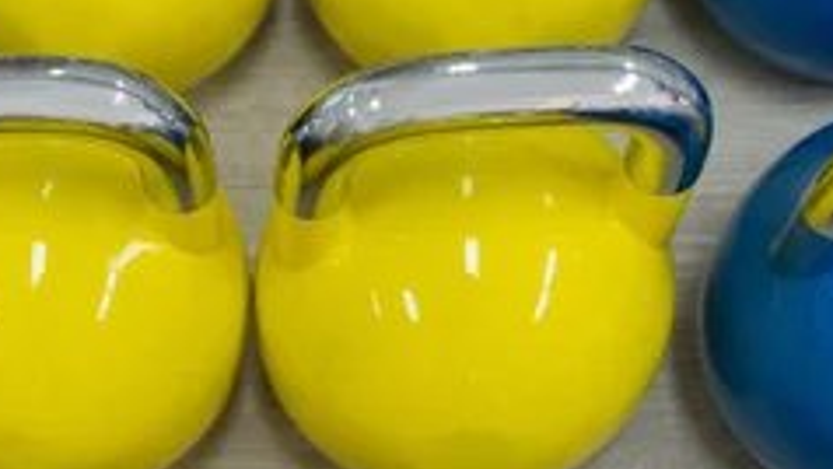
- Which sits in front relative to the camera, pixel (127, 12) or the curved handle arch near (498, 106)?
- The curved handle arch near (498, 106).
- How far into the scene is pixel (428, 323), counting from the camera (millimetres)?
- Approximately 865 millimetres.
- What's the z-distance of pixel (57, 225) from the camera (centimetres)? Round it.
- Approximately 88 centimetres.
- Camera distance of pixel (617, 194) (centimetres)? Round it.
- Approximately 87 centimetres.
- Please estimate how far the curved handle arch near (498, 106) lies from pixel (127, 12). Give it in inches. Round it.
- Approximately 9 inches.
